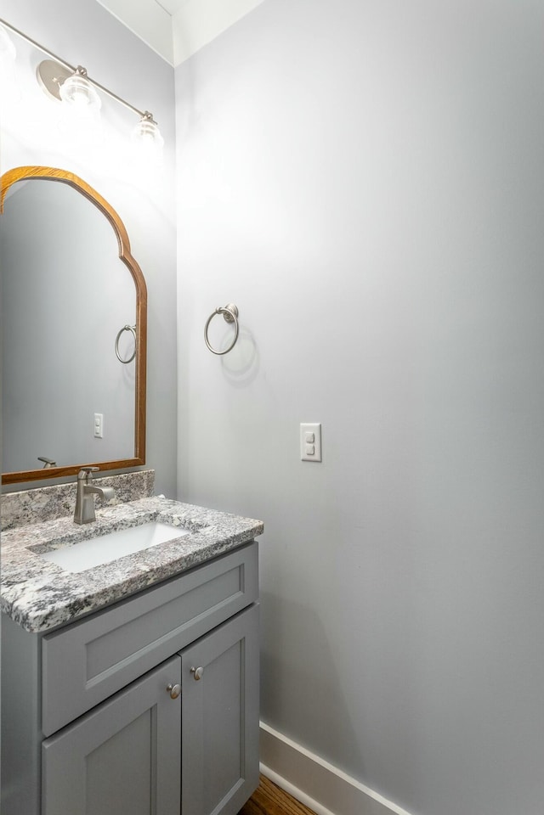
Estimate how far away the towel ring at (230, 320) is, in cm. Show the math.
Edges: (221, 306), (221, 356)
Physical size ≈ 17.7 cm
Apparent size = 356 − 306 = 50 px
Focal length ≈ 420 px
Distance = focal length × physical size ÷ apparent size = 420 × 17.7 ÷ 50 = 148.7 cm
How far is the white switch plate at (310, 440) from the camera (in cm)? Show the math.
Edges: (310, 423), (311, 461)
Physical size ≈ 12.1 cm
Apparent size = √((311 − 310)² + (461 − 423)²) = 38 px
Distance = focal length × physical size ÷ apparent size = 420 × 12.1 ÷ 38 = 133.7 cm
